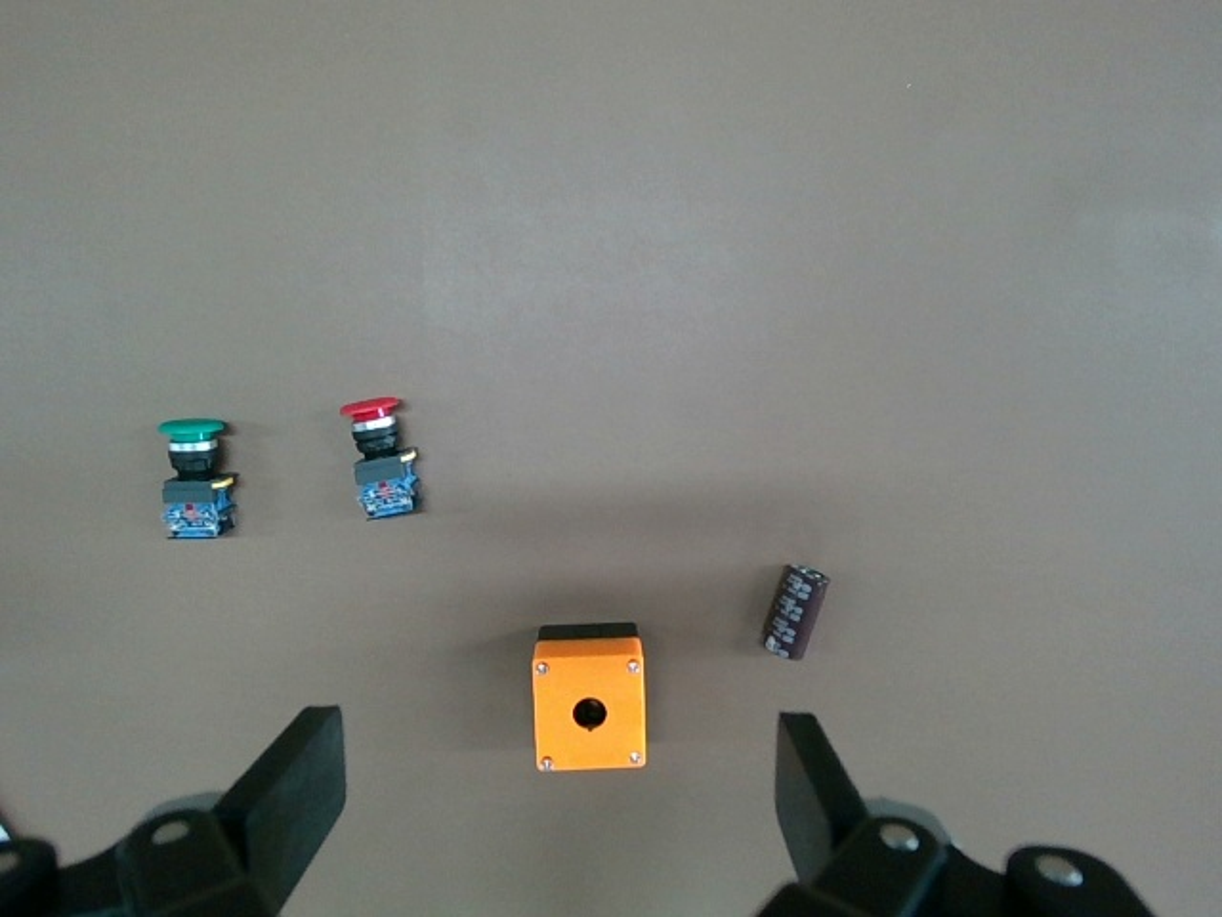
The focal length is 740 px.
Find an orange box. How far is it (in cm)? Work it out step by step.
Position in the image: (587, 669)
Edges: (587, 626), (591, 769)
Apparent size = √((591 - 587)² + (769 - 626)²) = 143 px
Actual size ≈ 9.4 cm
Distance = focal length · actual size / apparent size = 740 · 9.4 / 143 = 48.6 cm
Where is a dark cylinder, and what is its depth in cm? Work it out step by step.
Position in the image: (804, 587)
Edges: (778, 656), (809, 568)
Apparent size = √((809 - 778)² + (656 - 568)²) = 93 px
Actual size ≈ 6.6 cm
Distance = focal length · actual size / apparent size = 740 · 6.6 / 93 = 52.5 cm
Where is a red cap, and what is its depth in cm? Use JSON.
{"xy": [363, 411], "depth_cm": 48.0}
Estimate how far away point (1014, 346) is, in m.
0.520
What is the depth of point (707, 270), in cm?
50.4
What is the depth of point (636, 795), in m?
0.559
